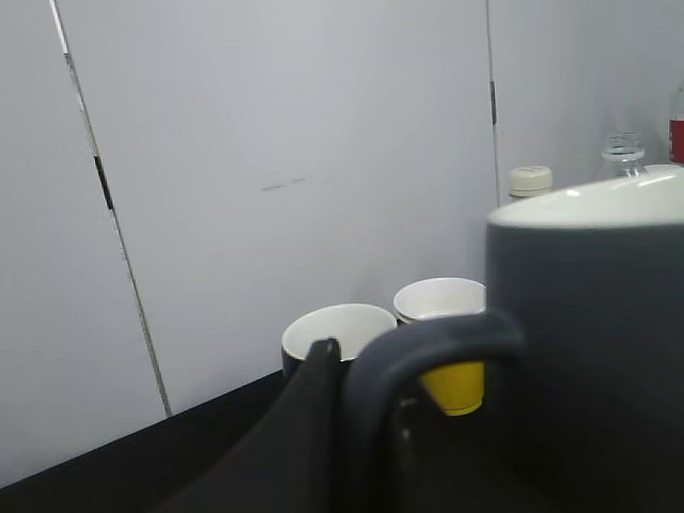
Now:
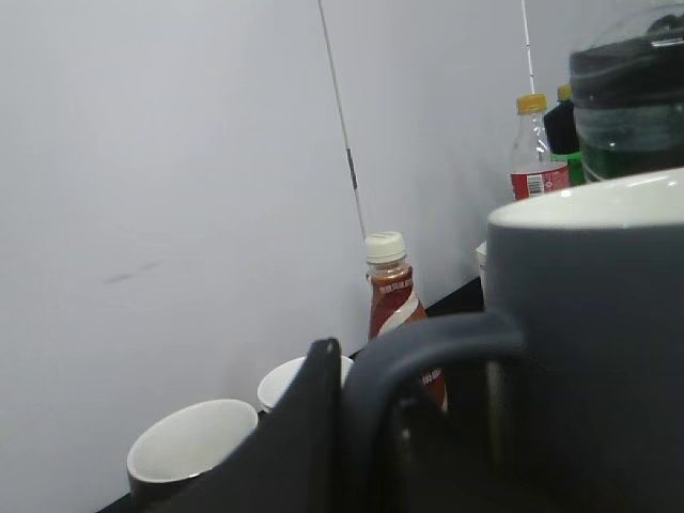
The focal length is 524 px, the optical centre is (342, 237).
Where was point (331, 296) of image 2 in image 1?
[457, 229]
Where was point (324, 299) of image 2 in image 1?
[450, 232]
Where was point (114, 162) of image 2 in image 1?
[278, 79]
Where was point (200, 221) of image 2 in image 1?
[345, 142]
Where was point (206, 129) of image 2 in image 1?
[360, 53]
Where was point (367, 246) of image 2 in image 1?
[511, 178]
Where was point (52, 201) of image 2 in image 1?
[225, 111]
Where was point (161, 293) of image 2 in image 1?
[307, 206]
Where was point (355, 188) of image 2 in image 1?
[494, 123]
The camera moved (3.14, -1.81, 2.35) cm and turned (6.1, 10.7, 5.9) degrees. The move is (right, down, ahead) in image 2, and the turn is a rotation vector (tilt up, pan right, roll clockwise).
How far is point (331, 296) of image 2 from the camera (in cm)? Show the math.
In image 1: (457, 229)
Lens distortion: small
Without the rotation = (457, 229) rotated by (-6.1, -10.7, -5.9) degrees = (359, 278)
Shift in x = 359 - 331 = 28 px
Pixels from centre = 359 - 342 = 17 px
Depth = (focal length × move right - pixels from centre × move ahead) / shift = (524 × 3.14 - 17 × 2.35) / 28 = (1645.36 - 39.95) / 28 = 1605.41 / 28 = 57.3 cm
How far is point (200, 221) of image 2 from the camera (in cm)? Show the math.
In image 1: (345, 142)
Lens distortion: small
Without the rotation = (345, 142) rotated by (-6.1, -10.7, -5.9) degrees = (240, 203)
Shift in x = 240 - 200 = 40 px
Pixels from centre = 240 - 342 = -102 px
Depth = (focal length × move right - pixels from centre × move ahead) / shift = (524 × 3.14 - (-102) × 2.35) / 40 = (1645.36 - (-239.7)) / 40 = 1885.06 / 40 = 47.1 cm
